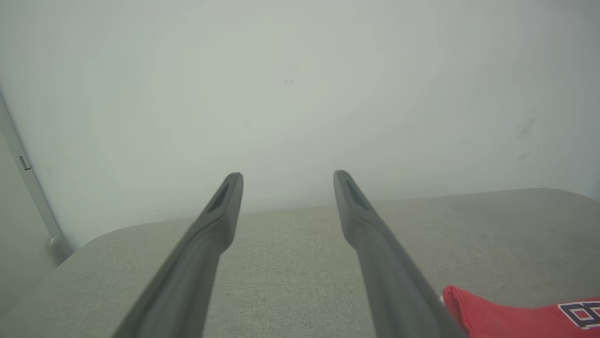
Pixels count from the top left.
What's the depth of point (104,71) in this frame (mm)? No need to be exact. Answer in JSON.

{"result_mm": 501}

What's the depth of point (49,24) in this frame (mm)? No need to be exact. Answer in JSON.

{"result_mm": 457}

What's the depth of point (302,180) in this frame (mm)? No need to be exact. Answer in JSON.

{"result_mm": 639}

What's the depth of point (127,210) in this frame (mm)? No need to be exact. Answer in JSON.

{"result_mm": 612}

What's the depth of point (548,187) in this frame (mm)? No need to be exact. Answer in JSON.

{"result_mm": 751}

